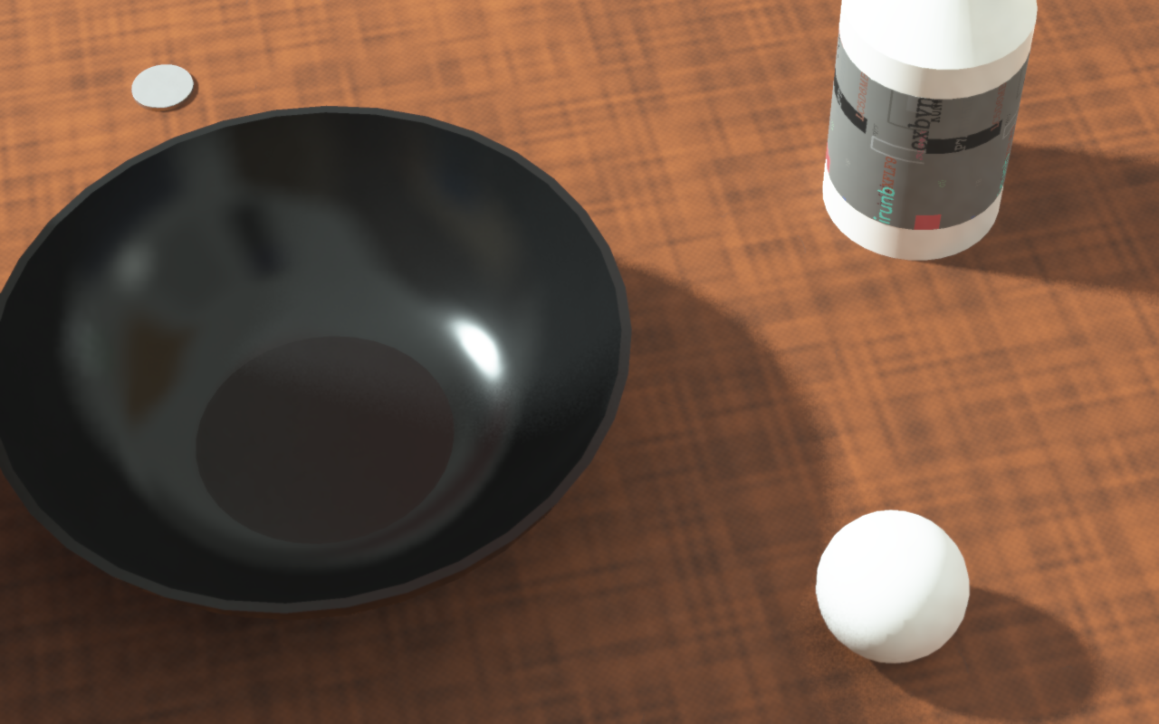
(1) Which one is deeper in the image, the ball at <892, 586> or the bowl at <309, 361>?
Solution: the bowl
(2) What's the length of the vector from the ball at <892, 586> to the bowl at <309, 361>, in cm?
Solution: 20.6cm
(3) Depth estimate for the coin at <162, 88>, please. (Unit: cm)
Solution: 78.4cm
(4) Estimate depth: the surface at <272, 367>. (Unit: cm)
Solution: 70.2cm
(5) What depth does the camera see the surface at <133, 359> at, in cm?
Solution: 69.1cm
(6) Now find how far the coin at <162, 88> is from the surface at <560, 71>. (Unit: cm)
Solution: 14.1cm
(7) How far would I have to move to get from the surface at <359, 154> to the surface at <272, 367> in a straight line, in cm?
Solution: 7.4cm
